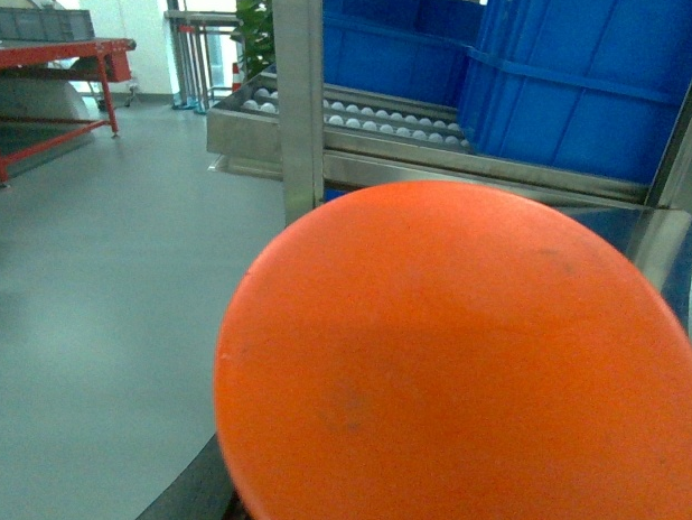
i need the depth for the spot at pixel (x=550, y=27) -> 712 mm
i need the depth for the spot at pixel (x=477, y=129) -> 852 mm
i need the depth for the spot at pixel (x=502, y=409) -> 63 mm
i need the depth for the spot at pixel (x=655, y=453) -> 60 mm
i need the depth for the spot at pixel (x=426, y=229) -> 79 mm
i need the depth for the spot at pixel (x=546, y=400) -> 64 mm
